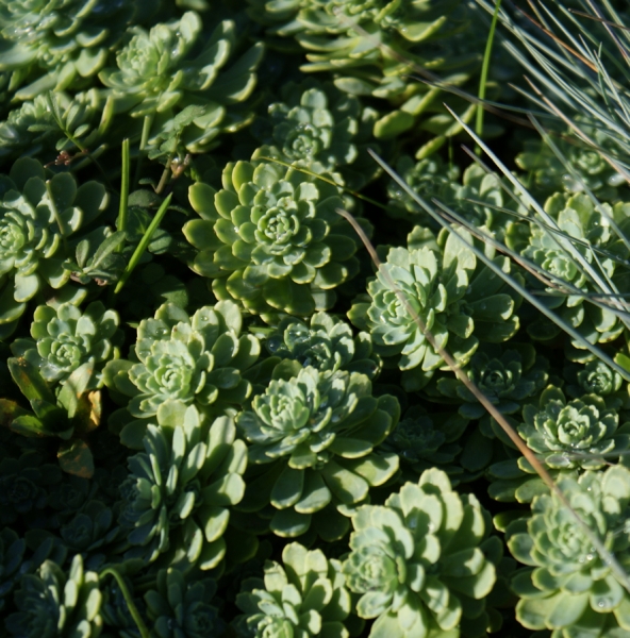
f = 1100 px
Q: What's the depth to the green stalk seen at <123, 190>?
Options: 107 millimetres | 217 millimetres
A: 217 millimetres
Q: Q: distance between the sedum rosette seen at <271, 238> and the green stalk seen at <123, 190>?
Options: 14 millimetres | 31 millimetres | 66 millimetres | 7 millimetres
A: 31 millimetres
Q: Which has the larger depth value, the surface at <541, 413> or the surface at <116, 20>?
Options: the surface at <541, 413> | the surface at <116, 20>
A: the surface at <116, 20>
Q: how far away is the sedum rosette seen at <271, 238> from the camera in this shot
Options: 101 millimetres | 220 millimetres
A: 220 millimetres
